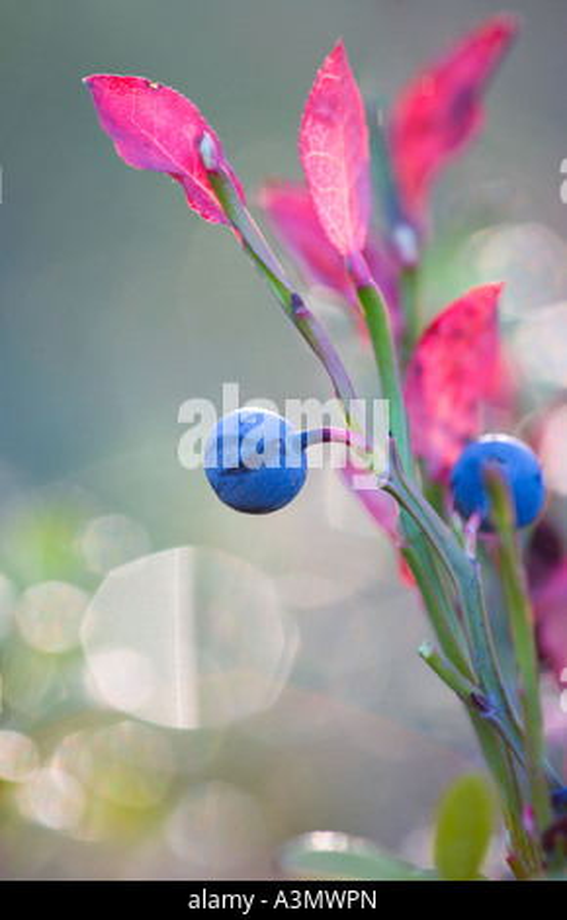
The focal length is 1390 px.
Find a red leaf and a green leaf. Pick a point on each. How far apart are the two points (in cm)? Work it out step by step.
Red leaf: pixel (337, 153), depth ≈ 11.4 cm
Green leaf: pixel (341, 860), depth ≈ 9.7 cm
Difference across the image ≈ 5.3 cm
Depth difference = 11.4 − 9.7 = 1.7 cm
Total distance = √(difference across the image² + depth difference²) = √(5.3² + 1.7²) = 5.6 cm
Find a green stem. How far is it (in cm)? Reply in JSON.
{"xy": [521, 643], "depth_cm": 10.0}
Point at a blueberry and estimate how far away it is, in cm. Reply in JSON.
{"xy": [255, 460], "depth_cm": 11.1}
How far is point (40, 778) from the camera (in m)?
0.152
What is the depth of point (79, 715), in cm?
15.9
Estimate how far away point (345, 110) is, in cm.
11.3
